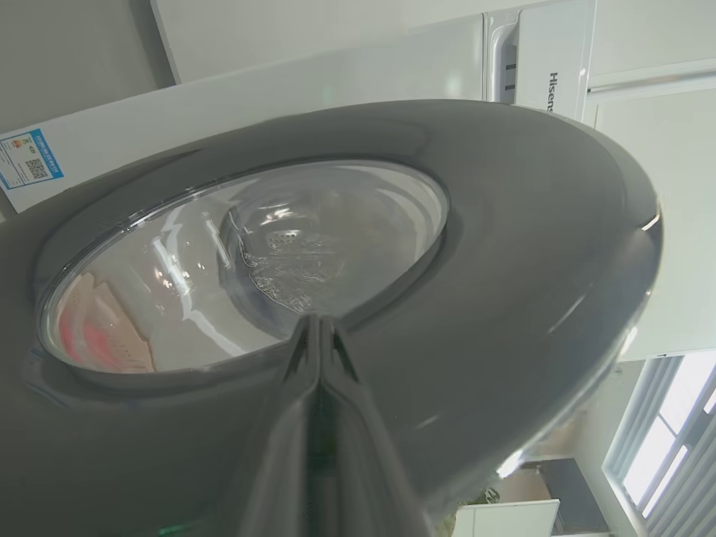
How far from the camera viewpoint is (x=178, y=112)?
366 millimetres

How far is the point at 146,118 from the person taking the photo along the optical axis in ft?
1.196

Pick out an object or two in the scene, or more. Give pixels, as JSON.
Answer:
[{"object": "blue label", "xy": [22, 158]}, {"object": "door", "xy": [506, 246]}]

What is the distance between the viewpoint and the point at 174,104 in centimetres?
36.3

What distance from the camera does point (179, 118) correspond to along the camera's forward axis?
0.368 metres

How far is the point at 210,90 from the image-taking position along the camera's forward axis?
0.362 m
